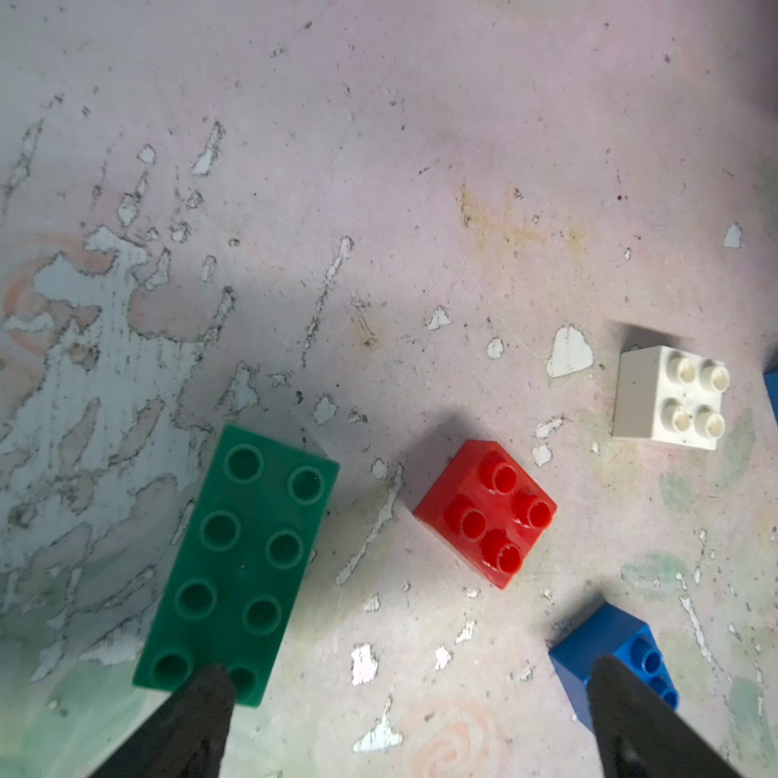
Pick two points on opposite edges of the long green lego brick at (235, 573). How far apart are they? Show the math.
Real size ~ 3.1 cm
Edges: (178, 552), (296, 595)
Apparent size = sqrt((296 - 178)**2 + (595 - 552)**2) = 126 px
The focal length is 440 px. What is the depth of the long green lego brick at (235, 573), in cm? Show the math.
Depth = focal length * real size / apparent size = 440 * 3.1 / 126 = 10.8 cm
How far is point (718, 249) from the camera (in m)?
0.186
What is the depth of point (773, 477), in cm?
19.8
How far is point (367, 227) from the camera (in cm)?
13.9
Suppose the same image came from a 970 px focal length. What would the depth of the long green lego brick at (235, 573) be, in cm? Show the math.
Depth = focal length * real size / apparent size = 970 * 3.1 / 126 = 23.9 cm
